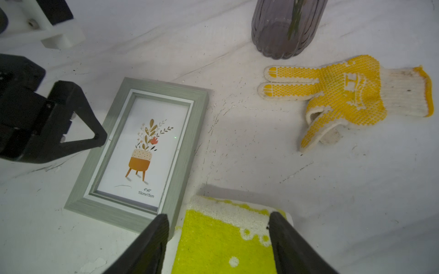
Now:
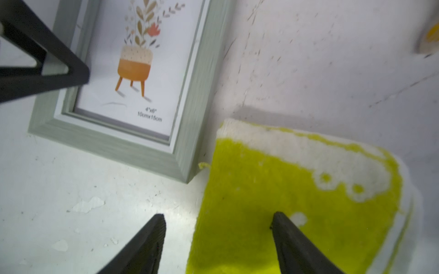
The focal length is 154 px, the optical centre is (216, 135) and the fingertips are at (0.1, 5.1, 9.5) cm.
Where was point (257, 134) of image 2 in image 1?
[209, 205]
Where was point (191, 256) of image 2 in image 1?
out of view
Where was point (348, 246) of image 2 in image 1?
out of view
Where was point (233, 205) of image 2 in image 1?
[194, 255]
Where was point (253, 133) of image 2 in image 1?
[207, 205]
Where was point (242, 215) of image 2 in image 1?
[200, 262]
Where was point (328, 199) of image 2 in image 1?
[249, 246]
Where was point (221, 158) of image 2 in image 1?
[188, 223]
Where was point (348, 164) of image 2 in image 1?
[259, 223]
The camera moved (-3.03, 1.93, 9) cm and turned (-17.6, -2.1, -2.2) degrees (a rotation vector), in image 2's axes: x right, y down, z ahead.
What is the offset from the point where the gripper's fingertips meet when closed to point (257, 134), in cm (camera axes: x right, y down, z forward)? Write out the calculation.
Same point in image 1: (209, 205)
Lens distortion: small
With the camera's turn undone = (209, 205) rotated by (17.6, 2.1, 2.2) degrees = (213, 153)
Disparity in x = 213 - 257 = -44 px
Pixels from centre = 213 - 216 = -3 px
Depth = (focal length × move right - pixels from centre × move ahead) / disparity = (154 × (-3.03) - (-3) × 9) / (-44) = (-466.62 - (-27)) / (-44) = -439.62 / (-44) = 10.0 cm
Right of the camera = (x - centre x) × depth / focal length = (257 - 216) × 10.0 / 154 = 2.7 cm
Down from the camera = (y - centre y) × depth / focal length = (134 - 135) × 10.0 / 154 = -0.1 cm
Offset = (right, down, depth) - fingertips = (2.7, -0.1, 10.0) - (0.1, 5.1, 9.5) = (2.6, -5.2, 0.5) cm
Between the fingers? no
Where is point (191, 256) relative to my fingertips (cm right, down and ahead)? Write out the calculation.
Same point in image 1: out of view, so can't triangulate
Depth ≈ 10.1 cm
Right of the camera ≈ -1.7 cm
Down from the camera ≈ 7.4 cm
Offset = (right, down, depth) - fingertips = (-1.7, 7.4, 10.1) - (0.1, 5.1, 9.5) = (-1.8, 2.3, 0.6) cm
Between the fingers? no
